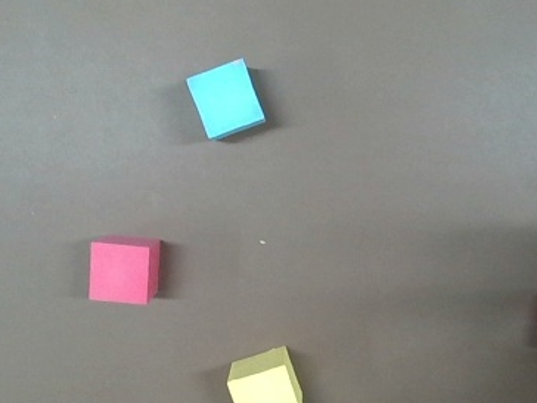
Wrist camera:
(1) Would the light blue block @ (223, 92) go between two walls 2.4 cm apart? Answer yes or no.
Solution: No.
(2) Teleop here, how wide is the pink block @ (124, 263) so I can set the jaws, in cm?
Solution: Roughly 6.8 cm.
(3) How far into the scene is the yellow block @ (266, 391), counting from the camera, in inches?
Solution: Roughly 23.0 in.
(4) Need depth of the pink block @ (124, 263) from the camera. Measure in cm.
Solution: Roughly 57.0 cm.
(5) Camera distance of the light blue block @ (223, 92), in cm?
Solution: Roughly 55.1 cm.
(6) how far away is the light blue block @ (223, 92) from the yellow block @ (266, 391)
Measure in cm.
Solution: Roughly 30.3 cm.
